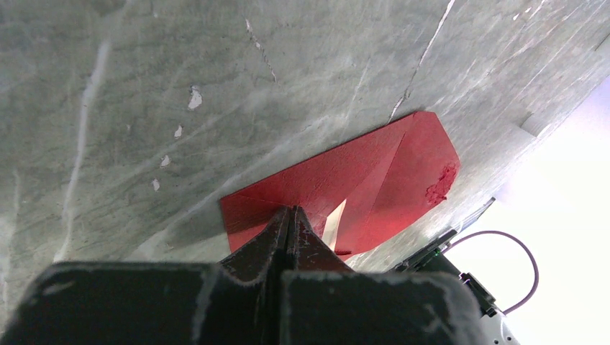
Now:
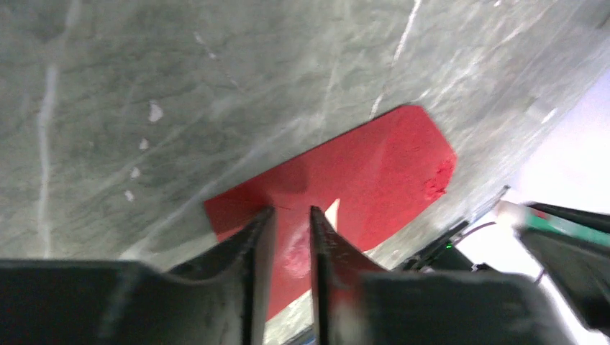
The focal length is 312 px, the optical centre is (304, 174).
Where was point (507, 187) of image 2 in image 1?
[493, 199]
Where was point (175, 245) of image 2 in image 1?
[190, 239]
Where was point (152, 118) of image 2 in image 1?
[191, 105]
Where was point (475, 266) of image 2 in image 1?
[460, 275]
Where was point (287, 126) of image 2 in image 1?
[313, 123]
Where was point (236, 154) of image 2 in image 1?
[263, 149]
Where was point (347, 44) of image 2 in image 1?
[380, 45]
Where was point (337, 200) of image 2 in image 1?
[344, 201]
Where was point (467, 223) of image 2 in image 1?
[455, 232]
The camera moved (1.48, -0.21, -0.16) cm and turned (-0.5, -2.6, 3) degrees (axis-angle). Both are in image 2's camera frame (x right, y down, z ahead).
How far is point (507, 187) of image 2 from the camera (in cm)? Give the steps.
In image 1: (493, 199)
Lens distortion: small
Corrected for the turn = (493, 199) rotated by (0.5, 2.6, -3) degrees = (514, 186)
Parallax in x = 514 - 507 = 7 px, too small to triangulate
Estimated depth: about 72.0 cm
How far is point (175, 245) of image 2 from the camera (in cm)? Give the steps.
In image 1: (190, 239)
Lens distortion: small
Corrected for the turn = (190, 239) rotated by (0.5, 2.6, -3) degrees = (209, 241)
Parallax in x = 209 - 175 = 34 px
Pixels from centre = 209 - 304 = -95 px
Depth = (focal length * move right - pixels from centre * move ahead) / parallax = (312 * 1.48 - (-95) * (-0.16)) / 34 = (461.76 - 15.2) / 34 = 446.56 / 34 = 13.1 cm
